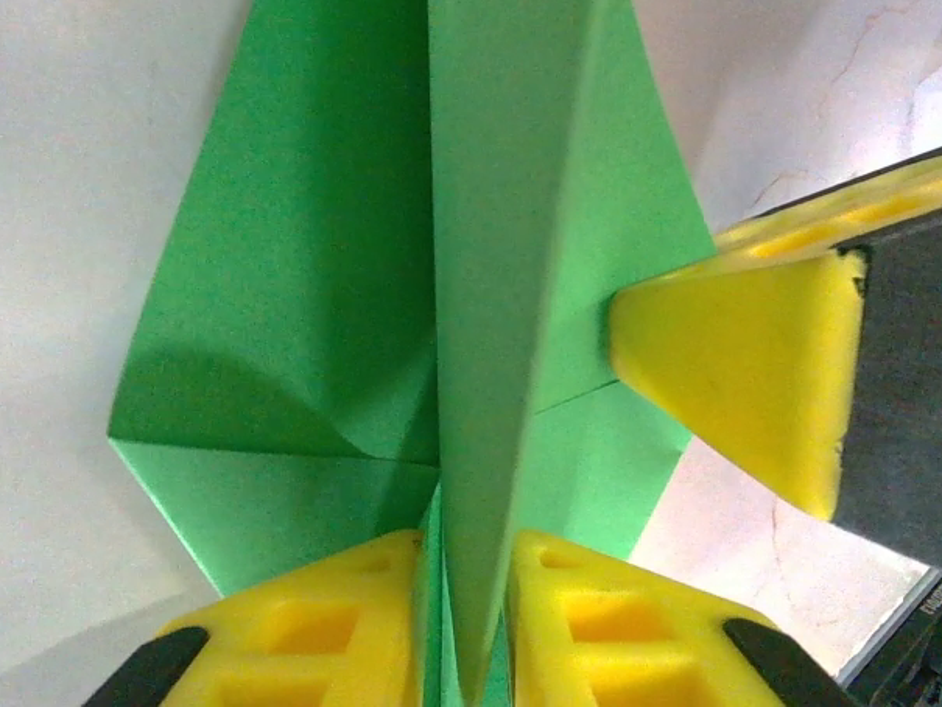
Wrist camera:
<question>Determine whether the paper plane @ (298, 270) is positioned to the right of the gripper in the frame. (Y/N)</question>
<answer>N</answer>
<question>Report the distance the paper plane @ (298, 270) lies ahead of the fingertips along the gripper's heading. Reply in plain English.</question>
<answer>The remaining forward travel before the fingers are even with the paper plane @ (298, 270) is 13 millimeters.</answer>
